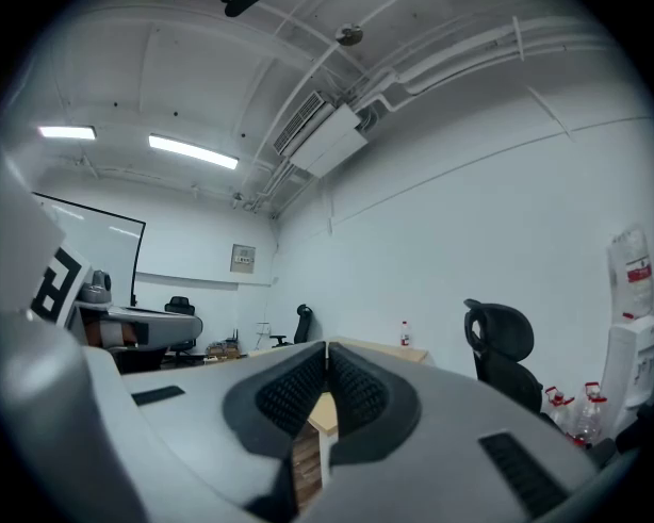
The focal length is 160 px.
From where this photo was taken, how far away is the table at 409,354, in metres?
Approximately 1.011 m.
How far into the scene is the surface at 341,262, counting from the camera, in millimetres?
Approximately 1954 mm.
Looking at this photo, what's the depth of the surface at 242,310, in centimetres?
Approximately 295.6 cm.
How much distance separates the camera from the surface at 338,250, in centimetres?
Approximately 203.3 cm.
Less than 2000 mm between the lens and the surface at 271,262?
No.
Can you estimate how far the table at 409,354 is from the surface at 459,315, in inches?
Approximately 18.2 in.
